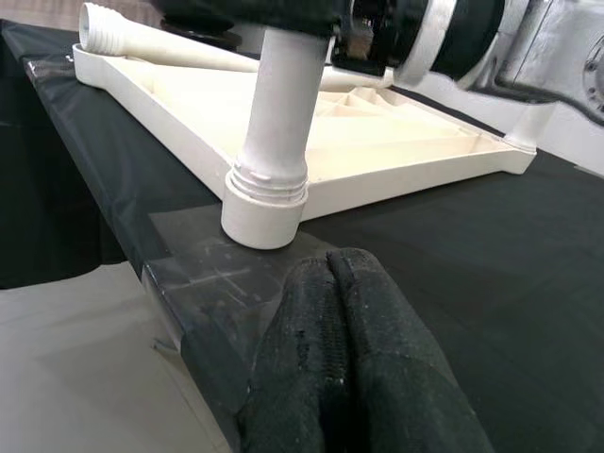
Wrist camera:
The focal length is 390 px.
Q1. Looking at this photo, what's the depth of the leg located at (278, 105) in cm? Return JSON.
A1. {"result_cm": 18.7}

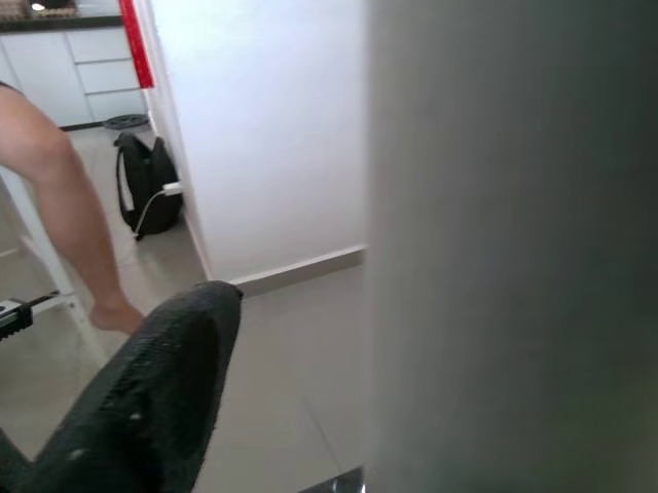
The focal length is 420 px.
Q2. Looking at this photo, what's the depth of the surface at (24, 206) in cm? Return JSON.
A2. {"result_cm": 92.0}

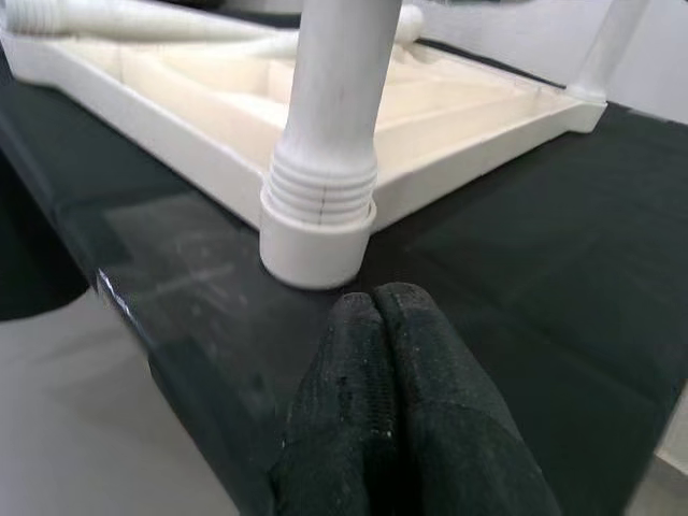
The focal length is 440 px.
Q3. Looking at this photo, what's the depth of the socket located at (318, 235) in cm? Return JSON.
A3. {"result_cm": 18.5}

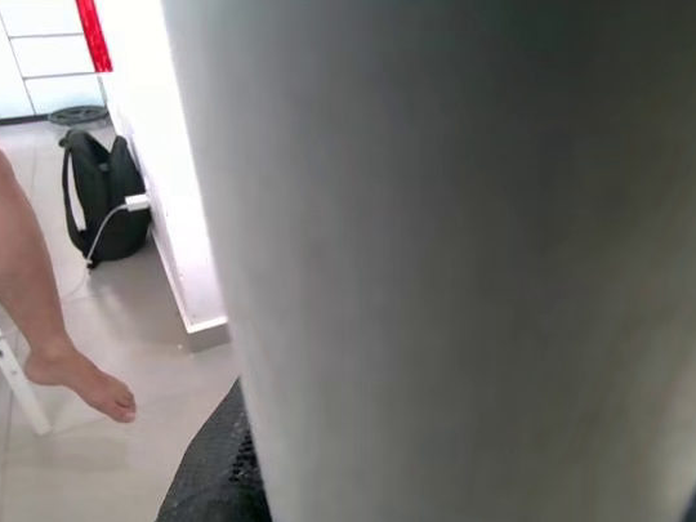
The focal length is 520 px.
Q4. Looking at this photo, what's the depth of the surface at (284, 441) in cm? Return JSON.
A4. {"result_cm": 5.7}

